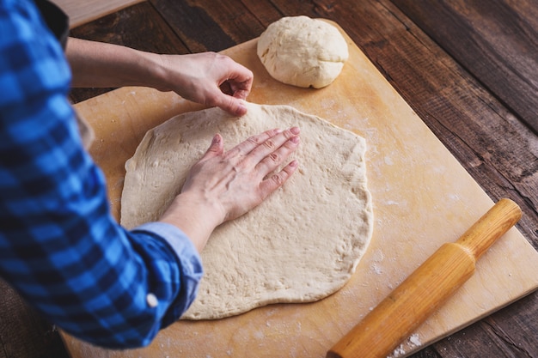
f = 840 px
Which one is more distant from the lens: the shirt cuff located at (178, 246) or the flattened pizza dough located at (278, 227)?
The flattened pizza dough
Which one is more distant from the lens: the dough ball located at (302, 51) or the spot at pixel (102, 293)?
The dough ball located at (302, 51)
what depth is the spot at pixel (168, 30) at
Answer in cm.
163.8 cm
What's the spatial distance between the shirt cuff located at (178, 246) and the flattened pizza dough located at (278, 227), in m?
0.264 m
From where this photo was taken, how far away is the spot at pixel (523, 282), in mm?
1208 mm
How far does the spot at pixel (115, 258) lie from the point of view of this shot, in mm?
914 mm
